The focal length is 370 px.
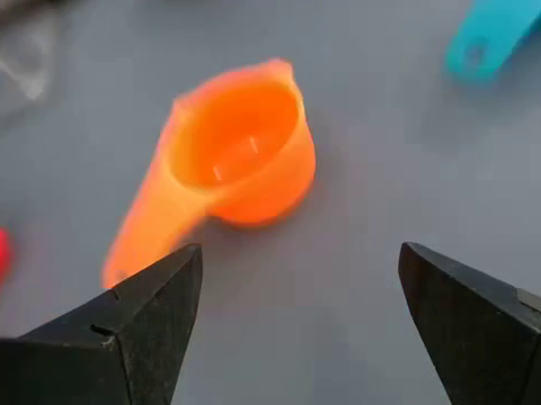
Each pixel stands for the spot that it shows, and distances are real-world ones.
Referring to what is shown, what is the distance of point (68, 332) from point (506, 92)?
0.728 feet

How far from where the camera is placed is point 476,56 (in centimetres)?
18.0

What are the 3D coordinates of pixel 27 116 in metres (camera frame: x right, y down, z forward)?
(-0.245, -0.087, 0.374)

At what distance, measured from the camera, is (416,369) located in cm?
14.3

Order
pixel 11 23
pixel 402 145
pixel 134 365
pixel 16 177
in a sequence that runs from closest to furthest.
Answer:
pixel 134 365, pixel 402 145, pixel 16 177, pixel 11 23

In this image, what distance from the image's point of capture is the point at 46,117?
0.359 m

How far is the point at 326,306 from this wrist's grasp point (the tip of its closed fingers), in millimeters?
68

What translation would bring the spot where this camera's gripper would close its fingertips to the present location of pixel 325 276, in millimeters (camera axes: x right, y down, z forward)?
(14, 16, 68)

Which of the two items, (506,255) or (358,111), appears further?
(358,111)

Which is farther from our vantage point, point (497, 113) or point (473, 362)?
point (497, 113)

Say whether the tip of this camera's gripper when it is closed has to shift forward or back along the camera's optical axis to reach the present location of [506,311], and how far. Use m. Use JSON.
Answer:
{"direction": "back", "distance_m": 0.042}

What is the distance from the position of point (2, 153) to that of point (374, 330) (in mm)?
372

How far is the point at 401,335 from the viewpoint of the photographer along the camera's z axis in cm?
15.1

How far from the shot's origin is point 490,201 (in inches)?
6.57

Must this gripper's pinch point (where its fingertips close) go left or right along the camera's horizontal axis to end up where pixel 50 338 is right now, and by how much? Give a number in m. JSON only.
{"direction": "left", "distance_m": 0.045}

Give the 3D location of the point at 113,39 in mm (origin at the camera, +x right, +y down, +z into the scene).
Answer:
(-168, -175, 397)

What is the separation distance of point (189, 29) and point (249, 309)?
0.282 metres

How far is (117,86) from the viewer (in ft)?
1.126

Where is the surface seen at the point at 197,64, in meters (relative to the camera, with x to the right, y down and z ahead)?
(-0.061, -0.117, 0.314)

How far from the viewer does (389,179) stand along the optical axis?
0.192 m

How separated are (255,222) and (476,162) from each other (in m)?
0.115

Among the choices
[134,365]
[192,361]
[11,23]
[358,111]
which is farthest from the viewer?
[11,23]

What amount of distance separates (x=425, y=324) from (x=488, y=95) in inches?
6.17

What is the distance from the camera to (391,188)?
7.42 inches

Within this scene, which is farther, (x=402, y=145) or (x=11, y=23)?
(x=11, y=23)

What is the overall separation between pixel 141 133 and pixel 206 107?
0.114m

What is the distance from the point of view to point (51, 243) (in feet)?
0.855
